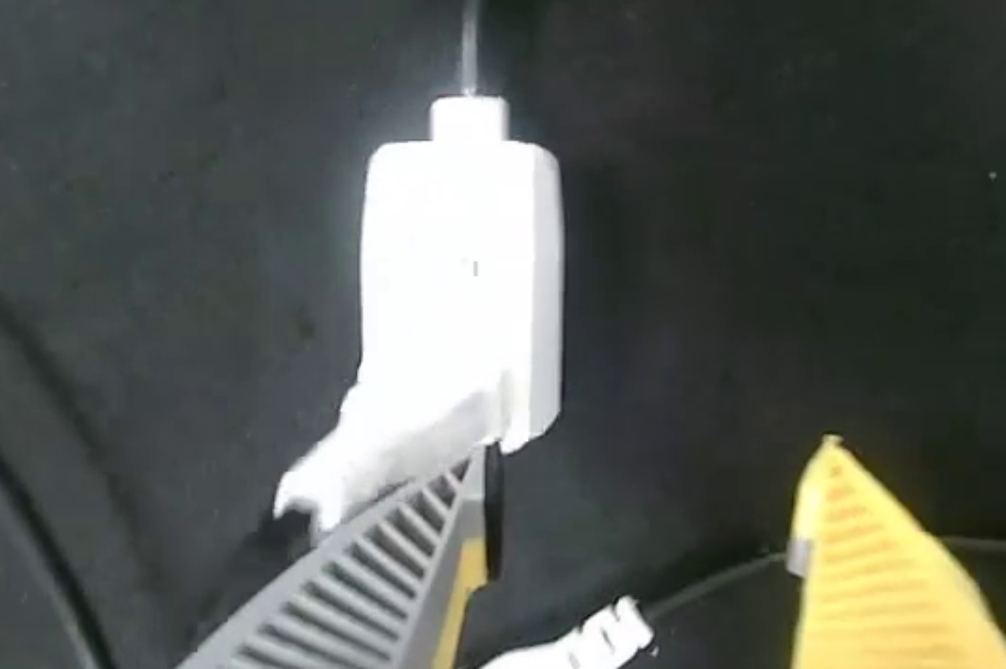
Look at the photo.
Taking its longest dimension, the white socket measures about 4.8 cm.
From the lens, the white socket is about 13.7 cm away.
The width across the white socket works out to 3.3 cm.
